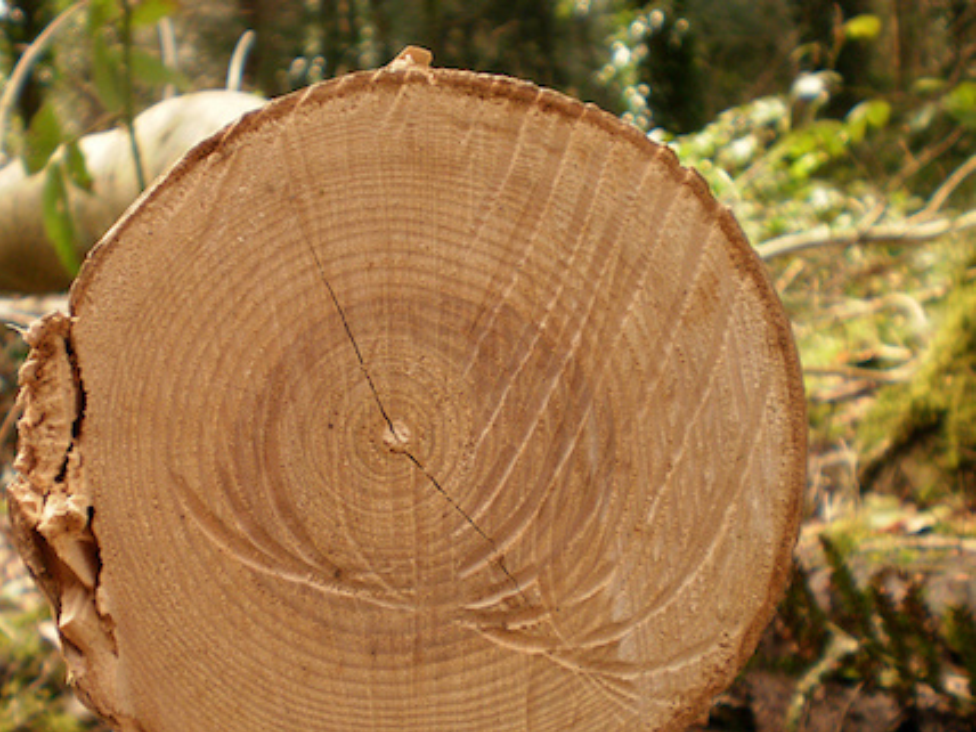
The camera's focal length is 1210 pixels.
length of the green leaf at (x=60, y=217) (mm): 51
